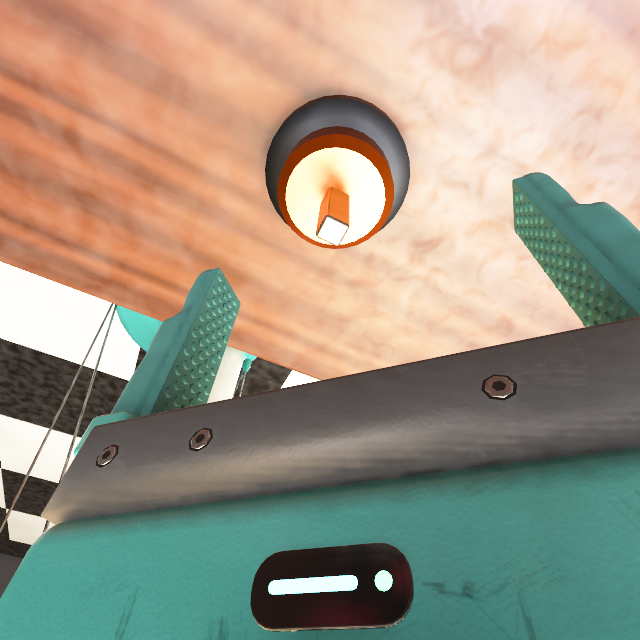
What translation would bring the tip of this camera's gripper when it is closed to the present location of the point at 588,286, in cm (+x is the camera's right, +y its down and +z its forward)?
(4.7, 1.9, -5.9)

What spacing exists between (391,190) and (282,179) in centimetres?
9.1

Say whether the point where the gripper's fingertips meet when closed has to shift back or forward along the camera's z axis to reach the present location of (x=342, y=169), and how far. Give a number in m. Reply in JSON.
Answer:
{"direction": "forward", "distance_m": 0.162}

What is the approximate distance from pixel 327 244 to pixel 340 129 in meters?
0.095

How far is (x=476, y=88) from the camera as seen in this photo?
326mm

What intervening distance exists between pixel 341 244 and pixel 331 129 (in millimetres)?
95

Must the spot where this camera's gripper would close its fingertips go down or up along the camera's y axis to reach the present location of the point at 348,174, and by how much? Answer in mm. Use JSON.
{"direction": "up", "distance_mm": 90}

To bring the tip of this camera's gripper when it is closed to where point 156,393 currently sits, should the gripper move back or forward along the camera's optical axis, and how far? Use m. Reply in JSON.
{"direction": "back", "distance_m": 0.043}

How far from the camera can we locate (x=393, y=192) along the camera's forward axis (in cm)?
32.7

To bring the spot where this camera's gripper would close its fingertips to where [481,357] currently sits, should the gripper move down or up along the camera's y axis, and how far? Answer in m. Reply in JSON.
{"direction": "down", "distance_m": 0.033}

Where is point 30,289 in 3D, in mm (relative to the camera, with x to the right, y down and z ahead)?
(-1109, -117, 1487)

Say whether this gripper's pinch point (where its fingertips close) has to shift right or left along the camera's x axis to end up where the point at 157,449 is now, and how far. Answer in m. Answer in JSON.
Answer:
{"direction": "left", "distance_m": 0.045}

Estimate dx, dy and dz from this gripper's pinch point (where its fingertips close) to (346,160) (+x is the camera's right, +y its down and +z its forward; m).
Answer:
(0.006, -0.099, 0.157)

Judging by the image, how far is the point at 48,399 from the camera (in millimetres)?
1921

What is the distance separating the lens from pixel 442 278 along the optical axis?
444 millimetres

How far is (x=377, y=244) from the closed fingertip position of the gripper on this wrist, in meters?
0.282

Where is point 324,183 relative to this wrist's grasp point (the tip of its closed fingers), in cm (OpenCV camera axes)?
(-1.1, -8.5, 17.0)

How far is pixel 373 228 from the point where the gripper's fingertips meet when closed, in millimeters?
202

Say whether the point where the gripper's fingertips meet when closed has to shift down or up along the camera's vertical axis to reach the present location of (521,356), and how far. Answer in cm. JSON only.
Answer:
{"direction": "down", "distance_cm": 3.3}

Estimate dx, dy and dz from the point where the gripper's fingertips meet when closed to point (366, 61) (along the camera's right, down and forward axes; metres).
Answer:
(0.023, -0.185, 0.170)
